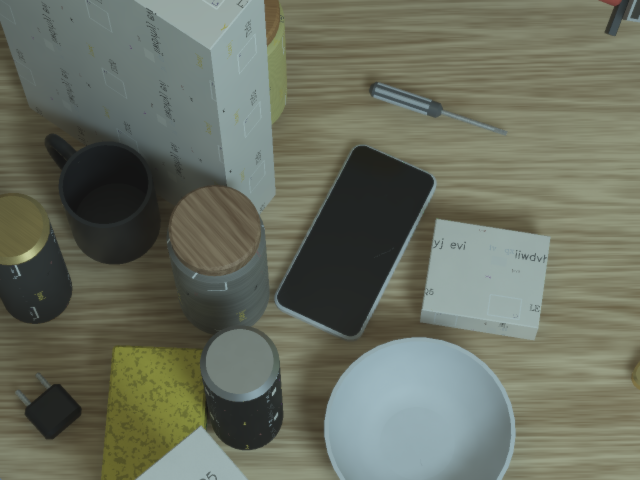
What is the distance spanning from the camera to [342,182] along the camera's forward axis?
4.706 feet

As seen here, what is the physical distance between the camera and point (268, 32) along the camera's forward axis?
1.330 metres

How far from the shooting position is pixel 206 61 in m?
1.139

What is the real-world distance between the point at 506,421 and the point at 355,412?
0.109m

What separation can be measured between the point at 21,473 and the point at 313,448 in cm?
21.1

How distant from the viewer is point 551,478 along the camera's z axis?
136.0 centimetres

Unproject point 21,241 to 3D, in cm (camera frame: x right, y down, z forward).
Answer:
(-20.3, 0.1, 128.3)

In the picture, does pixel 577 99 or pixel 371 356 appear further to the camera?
pixel 577 99

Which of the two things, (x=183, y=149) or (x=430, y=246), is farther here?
(x=430, y=246)

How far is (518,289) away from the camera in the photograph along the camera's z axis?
138.1cm

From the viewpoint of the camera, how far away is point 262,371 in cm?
124.9

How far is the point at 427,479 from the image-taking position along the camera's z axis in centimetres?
135.5

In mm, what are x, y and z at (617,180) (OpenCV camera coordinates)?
(228, -46, 1444)

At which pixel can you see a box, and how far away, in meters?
(485, 279), 1.383 meters

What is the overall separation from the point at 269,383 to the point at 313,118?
0.287 m

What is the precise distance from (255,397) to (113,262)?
22.1cm

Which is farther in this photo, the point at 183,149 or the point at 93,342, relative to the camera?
the point at 93,342

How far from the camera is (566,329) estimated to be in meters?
1.400
